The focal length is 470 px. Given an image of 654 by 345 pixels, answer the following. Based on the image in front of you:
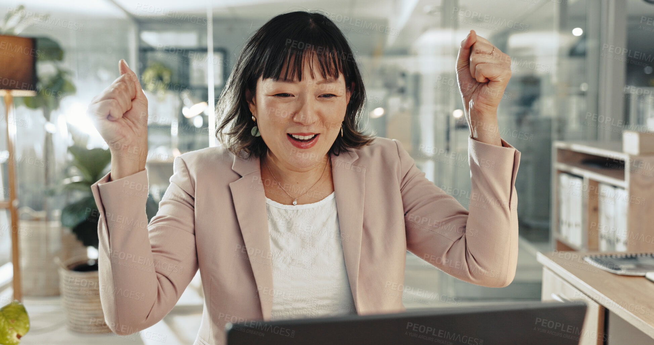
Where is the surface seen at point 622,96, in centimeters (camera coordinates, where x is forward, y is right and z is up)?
(324, 203, 52)

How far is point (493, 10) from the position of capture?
324cm

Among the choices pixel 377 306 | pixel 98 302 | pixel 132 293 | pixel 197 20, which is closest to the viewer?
pixel 132 293

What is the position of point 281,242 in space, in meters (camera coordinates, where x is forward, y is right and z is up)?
(1.26, -0.12, -0.19)

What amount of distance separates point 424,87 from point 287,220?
238 centimetres

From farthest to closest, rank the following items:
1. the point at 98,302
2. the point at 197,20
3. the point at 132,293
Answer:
the point at 197,20 > the point at 98,302 > the point at 132,293

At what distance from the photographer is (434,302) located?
3396mm

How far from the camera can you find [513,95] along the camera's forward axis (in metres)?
3.35

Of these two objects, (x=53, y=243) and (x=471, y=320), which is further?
(x=53, y=243)

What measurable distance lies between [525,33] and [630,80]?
78 cm

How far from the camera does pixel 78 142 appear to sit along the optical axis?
319 cm

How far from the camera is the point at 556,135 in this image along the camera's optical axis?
11.0ft

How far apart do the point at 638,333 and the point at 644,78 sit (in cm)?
266

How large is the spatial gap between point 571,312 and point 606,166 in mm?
2636

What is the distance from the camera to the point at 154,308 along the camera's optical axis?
3.55 ft

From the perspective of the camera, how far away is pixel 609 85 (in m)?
3.25

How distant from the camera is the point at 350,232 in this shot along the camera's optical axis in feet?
4.03

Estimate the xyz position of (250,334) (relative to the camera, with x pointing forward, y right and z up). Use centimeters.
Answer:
(49, -8, -17)

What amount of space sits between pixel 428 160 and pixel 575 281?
7.09 ft

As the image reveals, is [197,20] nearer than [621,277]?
No

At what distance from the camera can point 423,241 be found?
1.29 meters

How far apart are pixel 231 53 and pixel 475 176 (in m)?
2.59

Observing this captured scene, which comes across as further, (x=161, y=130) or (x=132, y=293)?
(x=161, y=130)
